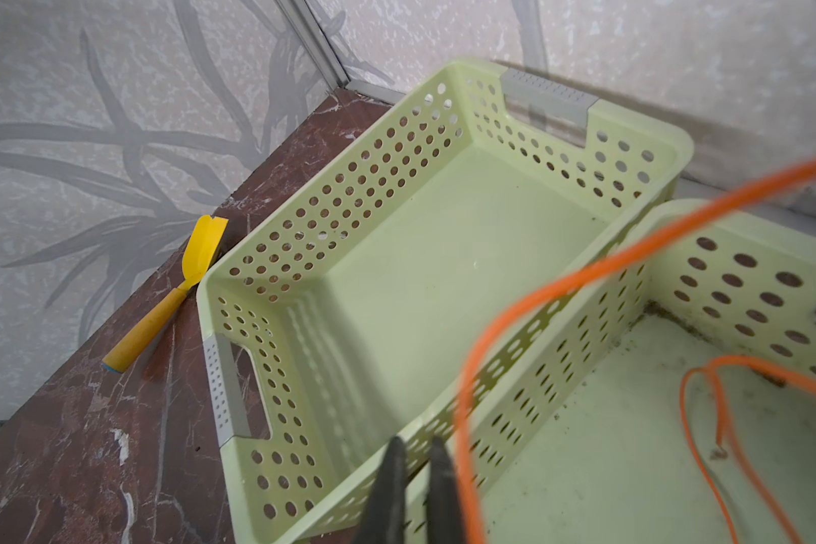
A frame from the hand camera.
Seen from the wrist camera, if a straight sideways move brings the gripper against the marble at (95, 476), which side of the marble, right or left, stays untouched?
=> left
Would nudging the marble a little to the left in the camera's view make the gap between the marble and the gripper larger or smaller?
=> larger
